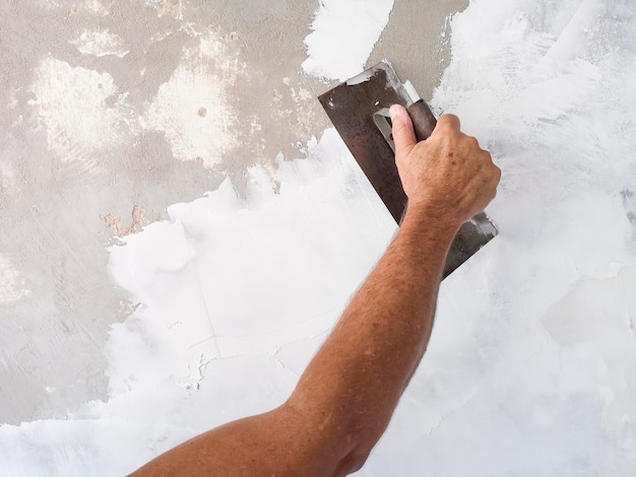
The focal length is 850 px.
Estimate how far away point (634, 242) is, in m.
1.083
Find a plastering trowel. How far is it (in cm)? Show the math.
Location: (378, 144)
Opposite edges: (347, 81), (467, 258)
Apparent span = sqrt((467 - 347)^2 + (258 - 81)^2) = 214 px
Real span: about 27.0 cm
Depth = focal length * real span / apparent span = 850 * 27.0 / 214 = 107.2 cm
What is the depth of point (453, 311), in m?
1.122
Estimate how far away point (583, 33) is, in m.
1.061
